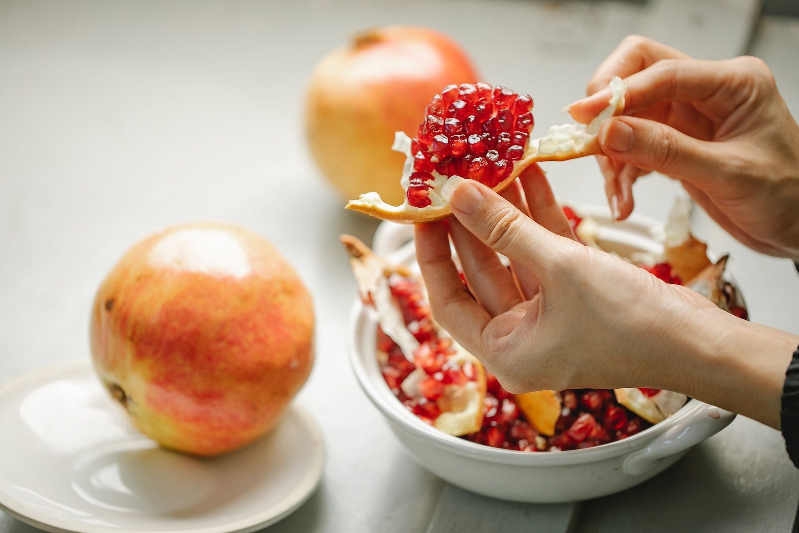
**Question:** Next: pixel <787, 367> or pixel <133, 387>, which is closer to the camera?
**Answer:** Pixel <787, 367>

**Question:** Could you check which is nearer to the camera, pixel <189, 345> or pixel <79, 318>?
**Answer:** Pixel <189, 345>

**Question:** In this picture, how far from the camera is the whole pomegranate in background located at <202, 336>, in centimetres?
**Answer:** Approximately 48.0 cm

